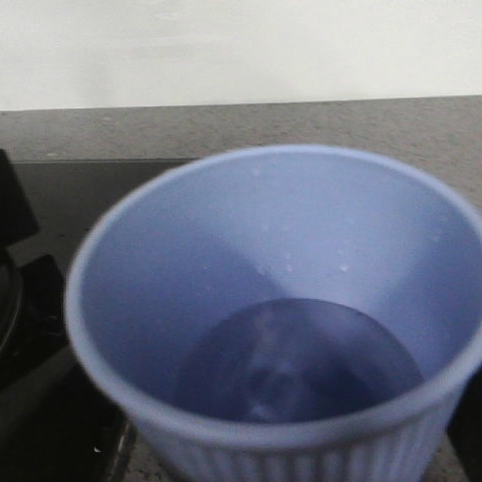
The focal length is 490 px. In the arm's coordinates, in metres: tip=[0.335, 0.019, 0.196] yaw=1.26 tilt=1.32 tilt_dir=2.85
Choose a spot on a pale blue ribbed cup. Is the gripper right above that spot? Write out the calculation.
Pale blue ribbed cup: pixel (286, 250)
Going straight down, the gripper lands at: (286, 388)
Gap right in the image ≈ 0.003 m
Gap up in the image ≈ 0.029 m
Image right, in the arm's axes = (cos(yaw), sin(yaw)) = (cos(1.26), sin(1.26)) = (0.306, 0.952)
Image up, in the arm's axes = (-sin(yaw), cos(yaw)) = (-0.952, 0.306)
Move = gap right × image right + gap up × image up = 0.003 × (0.306, 0.952) + 0.029 × (-0.952, 0.306) = (-0.027, 0.012) m
Goal = tip + move = (0.335, 0.019) + (-0.027, 0.012) = (0.308, 0.031) m
Length of the move = √((-0.027)² + 0.012²) = 0.030 m
Lined up (within 0.02 m)? 0.030 ≥ 0.02, so no
